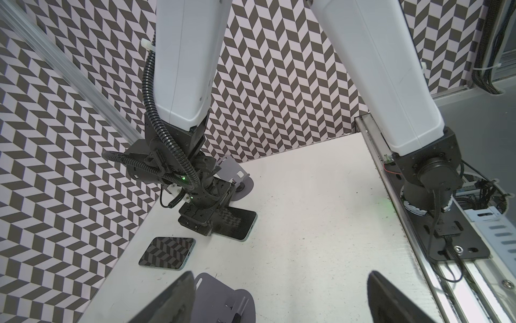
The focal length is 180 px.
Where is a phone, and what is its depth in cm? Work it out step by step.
Position in the image: (167, 252)
Endpoints: (164, 267), (168, 237)
Apparent size = sqrt((168 - 164)^2 + (267 - 237)^2) = 30 px
Physical size ≈ 7.1 cm
Distance = focal length * physical size / apparent size = 180 * 7.1 / 30 = 42.6 cm
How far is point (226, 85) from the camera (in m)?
0.518
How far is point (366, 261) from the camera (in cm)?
29.0
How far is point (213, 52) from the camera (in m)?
0.193
